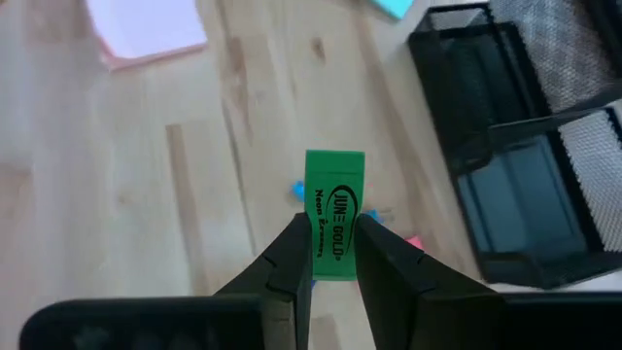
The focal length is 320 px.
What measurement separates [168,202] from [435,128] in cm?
20.9

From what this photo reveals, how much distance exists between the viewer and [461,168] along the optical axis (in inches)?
9.50

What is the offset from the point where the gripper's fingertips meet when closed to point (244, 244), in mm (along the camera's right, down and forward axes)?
(-56, 30, 106)

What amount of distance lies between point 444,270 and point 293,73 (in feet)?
0.689

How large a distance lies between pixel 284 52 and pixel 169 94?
0.093m

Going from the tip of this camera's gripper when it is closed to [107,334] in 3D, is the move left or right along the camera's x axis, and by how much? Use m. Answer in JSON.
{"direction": "left", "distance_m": 0.033}

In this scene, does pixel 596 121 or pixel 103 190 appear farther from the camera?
pixel 596 121

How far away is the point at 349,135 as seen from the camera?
0.797 feet

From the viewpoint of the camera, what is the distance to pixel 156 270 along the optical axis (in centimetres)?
20.5

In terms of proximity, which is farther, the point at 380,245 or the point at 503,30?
the point at 503,30

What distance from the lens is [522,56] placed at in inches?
10.31

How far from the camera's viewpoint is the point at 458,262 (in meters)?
0.232

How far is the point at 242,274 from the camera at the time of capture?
0.065m

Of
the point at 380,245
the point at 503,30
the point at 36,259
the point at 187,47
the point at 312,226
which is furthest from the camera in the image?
the point at 503,30

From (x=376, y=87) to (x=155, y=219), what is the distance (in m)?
0.191

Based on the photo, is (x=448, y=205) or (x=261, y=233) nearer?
(x=261, y=233)

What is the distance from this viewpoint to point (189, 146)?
22.5 cm

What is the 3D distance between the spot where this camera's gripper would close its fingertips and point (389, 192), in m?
0.137

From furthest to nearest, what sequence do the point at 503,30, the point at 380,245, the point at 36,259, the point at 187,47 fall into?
the point at 503,30, the point at 187,47, the point at 36,259, the point at 380,245

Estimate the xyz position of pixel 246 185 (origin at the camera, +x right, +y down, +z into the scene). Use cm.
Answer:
(-4.5, 0.9, 22.5)

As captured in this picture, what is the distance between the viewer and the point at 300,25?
0.259 m

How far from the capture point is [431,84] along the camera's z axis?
250 mm

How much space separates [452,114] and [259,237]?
16.5cm

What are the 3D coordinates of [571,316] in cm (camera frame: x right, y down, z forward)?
(3.0, 1.6, 3.6)

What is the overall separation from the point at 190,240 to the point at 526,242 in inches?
9.75

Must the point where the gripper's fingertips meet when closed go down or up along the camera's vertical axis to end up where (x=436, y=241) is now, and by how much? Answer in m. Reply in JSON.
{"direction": "down", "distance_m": 0.032}

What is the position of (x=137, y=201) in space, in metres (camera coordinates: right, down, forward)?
(-0.117, 0.019, 0.213)
